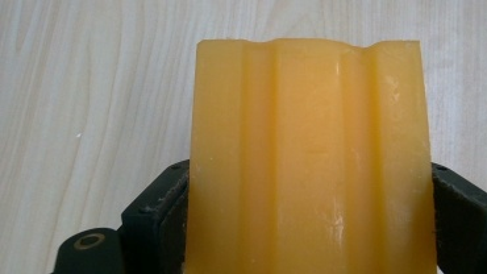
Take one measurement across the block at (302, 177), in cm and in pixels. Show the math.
True span ≈ 6.5 cm
Opposite edges: (190, 177), (431, 177)
Span in pixels = 431 − 190 = 241 px
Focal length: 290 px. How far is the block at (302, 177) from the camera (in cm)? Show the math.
Distance from the camera = focal length × true span ÷ span in pixels = 290 × 6.5 ÷ 241 = 7.8 cm
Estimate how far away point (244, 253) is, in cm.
7.3
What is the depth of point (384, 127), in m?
0.08
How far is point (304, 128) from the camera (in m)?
0.08
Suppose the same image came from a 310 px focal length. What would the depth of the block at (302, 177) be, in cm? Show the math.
Distance from the camera = focal length × true span ÷ span in pixels = 310 × 6.5 ÷ 241 = 8.4 cm
